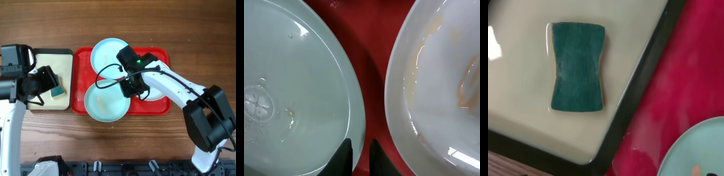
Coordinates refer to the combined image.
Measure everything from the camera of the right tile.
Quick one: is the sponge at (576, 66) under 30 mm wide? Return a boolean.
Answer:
false
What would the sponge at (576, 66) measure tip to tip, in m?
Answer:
0.087 m
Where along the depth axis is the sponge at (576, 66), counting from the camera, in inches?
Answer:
10.1 in
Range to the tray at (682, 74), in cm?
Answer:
30.8 cm
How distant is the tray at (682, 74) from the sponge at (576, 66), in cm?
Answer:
13.0 cm
